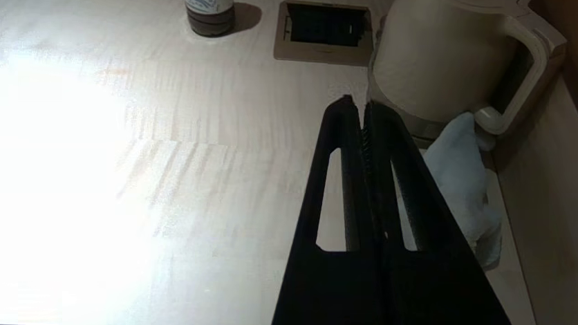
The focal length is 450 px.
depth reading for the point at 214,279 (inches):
16.5
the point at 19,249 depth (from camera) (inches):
16.9
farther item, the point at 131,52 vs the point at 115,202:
point at 131,52
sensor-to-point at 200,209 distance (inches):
18.1
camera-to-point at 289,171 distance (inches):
19.3
